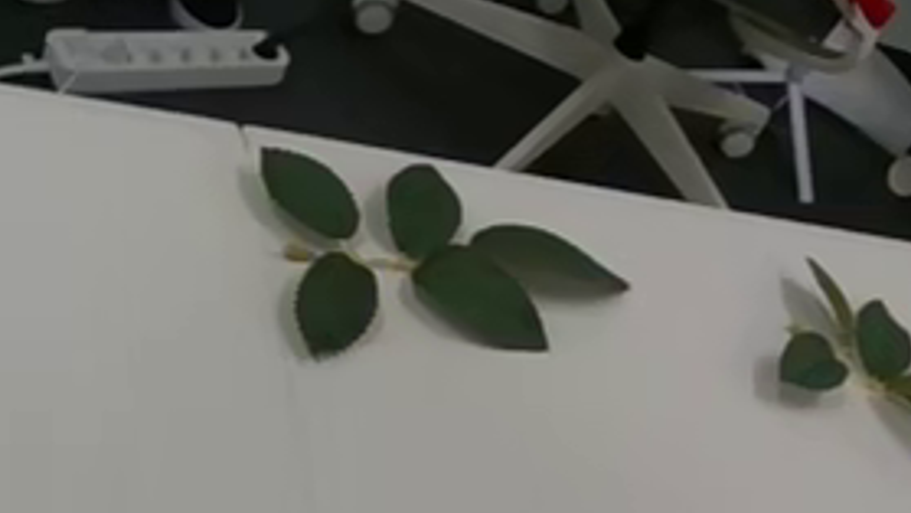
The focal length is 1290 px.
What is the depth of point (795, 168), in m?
2.232
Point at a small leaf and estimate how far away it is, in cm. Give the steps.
Pixel: (475, 292)
Endpoints: (433, 259), (541, 349)
Span in the image = √((541 − 433)² + (349 − 259)²) = 141 px
Real span ≈ 5.3 cm
Depth = focal length × real span ÷ span in the image = 1290 × 5.3 ÷ 141 = 48.5 cm
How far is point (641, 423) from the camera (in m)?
0.488
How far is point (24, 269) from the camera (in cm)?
40.3
